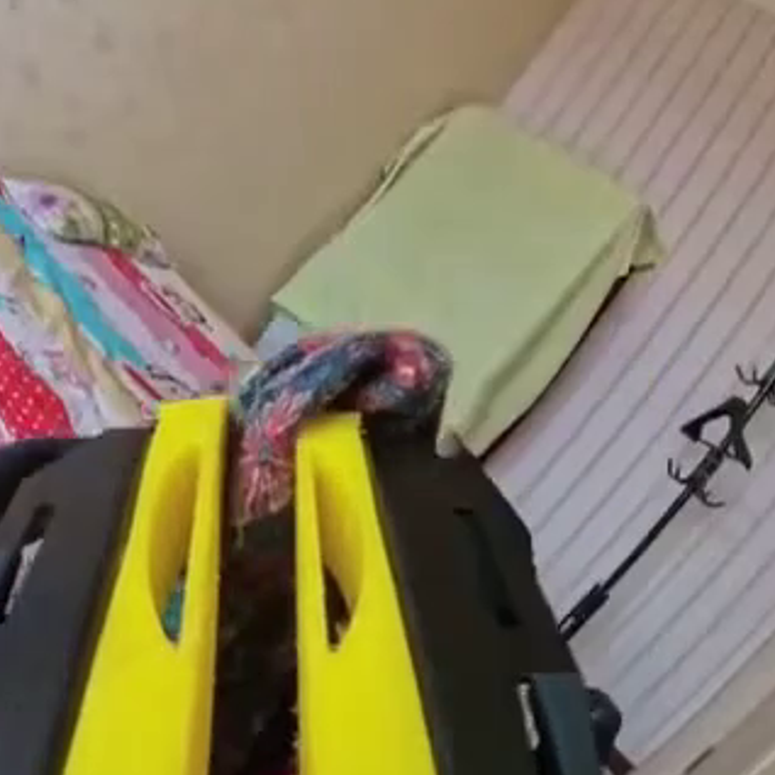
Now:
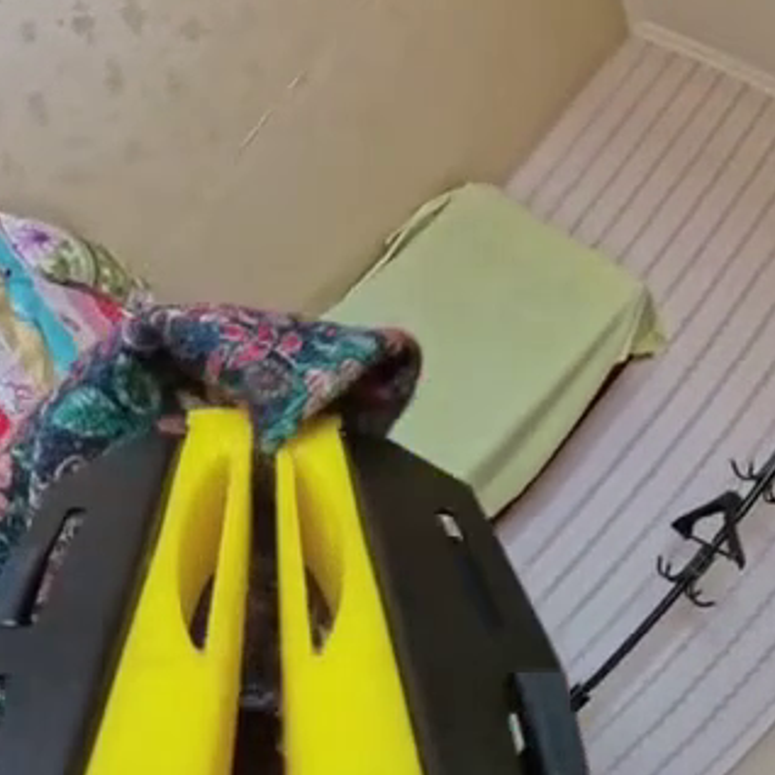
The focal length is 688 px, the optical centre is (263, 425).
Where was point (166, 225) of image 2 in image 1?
[167, 175]
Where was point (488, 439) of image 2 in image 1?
[492, 360]
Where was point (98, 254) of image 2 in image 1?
[105, 210]
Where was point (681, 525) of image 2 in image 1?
[689, 429]
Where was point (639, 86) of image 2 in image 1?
out of view
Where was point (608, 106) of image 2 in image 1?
[595, 20]
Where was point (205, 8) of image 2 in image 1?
out of view
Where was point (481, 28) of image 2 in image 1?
out of view
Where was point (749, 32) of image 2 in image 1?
out of view
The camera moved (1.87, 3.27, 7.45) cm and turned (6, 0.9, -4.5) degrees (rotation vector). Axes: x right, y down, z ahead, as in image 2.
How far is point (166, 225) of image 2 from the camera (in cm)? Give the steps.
In image 1: (167, 175)
Lens distortion: too large to triangulate
Depth by eye ≈ 210.1 cm
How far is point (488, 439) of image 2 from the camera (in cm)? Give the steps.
In image 1: (492, 360)
Lens distortion: too large to triangulate
Depth by eye ≈ 235.9 cm
